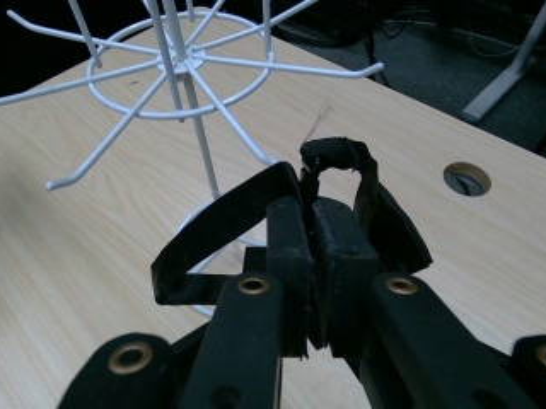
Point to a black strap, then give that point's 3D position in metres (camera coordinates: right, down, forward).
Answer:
(338,157), at (0.022, -0.016, 0.127)

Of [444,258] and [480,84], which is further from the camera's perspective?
[480,84]

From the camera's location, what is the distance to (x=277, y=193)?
0.131 m

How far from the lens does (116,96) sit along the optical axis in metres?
0.515

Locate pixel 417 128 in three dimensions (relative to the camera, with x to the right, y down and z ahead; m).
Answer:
(0.175, -0.092, 0.450)

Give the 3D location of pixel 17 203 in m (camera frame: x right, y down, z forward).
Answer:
(-0.284, -0.001, 0.409)

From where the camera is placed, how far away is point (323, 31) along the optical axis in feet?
5.772

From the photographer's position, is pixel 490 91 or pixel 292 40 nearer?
pixel 490 91

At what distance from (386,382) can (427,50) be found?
5.942 ft

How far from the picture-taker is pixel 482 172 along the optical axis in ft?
1.333

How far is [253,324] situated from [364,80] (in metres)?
0.507

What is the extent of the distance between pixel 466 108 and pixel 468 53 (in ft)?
1.331

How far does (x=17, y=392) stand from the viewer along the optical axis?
293 millimetres

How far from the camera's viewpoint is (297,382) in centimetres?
28.8

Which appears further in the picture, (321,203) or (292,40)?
(292,40)

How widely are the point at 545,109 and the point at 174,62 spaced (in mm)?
1557

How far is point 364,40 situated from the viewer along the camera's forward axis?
1703 millimetres

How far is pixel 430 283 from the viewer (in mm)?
331
